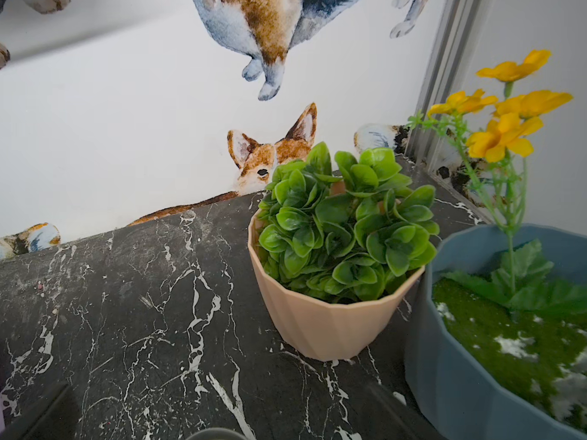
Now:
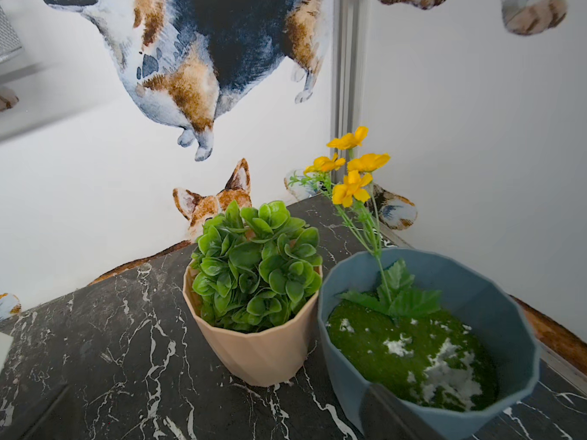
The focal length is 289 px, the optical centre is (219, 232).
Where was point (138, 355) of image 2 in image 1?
[179, 304]
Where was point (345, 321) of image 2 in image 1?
[442, 305]
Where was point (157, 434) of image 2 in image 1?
[199, 389]
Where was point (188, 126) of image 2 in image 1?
[257, 55]
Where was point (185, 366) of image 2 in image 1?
[230, 324]
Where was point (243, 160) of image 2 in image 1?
[313, 105]
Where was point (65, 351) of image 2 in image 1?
[104, 289]
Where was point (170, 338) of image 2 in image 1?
[215, 292]
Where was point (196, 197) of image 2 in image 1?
[251, 144]
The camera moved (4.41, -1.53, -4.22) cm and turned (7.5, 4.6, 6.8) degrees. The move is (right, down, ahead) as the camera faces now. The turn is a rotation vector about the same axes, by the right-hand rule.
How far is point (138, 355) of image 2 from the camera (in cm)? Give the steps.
Same point in image 1: (179, 304)
Lens distortion: small, but non-square pixels can throw off triangulation
Depth by eye ≈ 39.3 cm
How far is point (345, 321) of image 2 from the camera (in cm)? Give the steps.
Same point in image 1: (442, 305)
Lens distortion: small, but non-square pixels can throw off triangulation
Depth by eye ≈ 27.5 cm
